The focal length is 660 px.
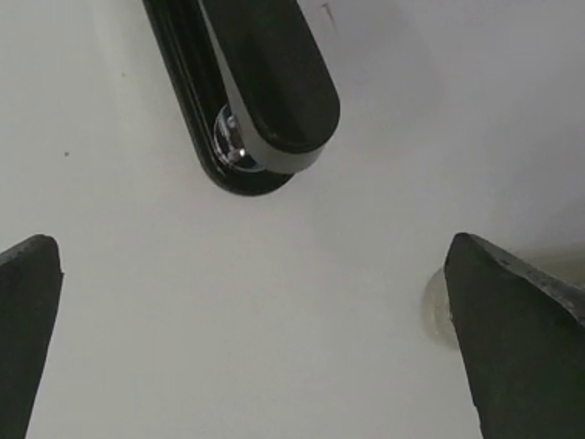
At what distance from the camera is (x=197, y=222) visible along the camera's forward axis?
252 mm

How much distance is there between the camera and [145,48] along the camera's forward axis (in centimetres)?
24.2

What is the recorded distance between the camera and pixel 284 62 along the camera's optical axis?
194 mm

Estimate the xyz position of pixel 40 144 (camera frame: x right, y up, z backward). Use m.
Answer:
(-0.092, 0.027, -0.234)

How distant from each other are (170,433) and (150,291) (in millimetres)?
55

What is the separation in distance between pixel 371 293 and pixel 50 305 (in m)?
0.158

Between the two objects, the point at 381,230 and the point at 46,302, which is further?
the point at 381,230

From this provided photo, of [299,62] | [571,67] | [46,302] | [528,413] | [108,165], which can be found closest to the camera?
[528,413]

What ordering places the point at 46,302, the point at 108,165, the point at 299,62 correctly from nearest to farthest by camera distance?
the point at 46,302 < the point at 299,62 < the point at 108,165

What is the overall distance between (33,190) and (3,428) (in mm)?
135

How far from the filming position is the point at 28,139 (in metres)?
0.233

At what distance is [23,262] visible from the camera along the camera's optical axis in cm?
12.4

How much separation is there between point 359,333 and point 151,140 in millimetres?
114

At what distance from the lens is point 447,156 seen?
0.279m

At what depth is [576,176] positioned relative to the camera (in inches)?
11.70

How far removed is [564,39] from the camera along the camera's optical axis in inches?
11.45

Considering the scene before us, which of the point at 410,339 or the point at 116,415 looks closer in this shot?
the point at 116,415

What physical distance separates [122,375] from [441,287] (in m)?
0.131

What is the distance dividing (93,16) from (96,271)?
0.310 feet

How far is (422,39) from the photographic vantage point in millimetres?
272

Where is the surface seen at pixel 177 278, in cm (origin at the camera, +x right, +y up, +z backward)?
(-4.4, -2.2, -25.2)

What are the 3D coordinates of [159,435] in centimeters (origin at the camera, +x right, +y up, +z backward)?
(-5.1, -8.1, -25.5)

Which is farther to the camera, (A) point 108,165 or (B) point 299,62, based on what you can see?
(A) point 108,165
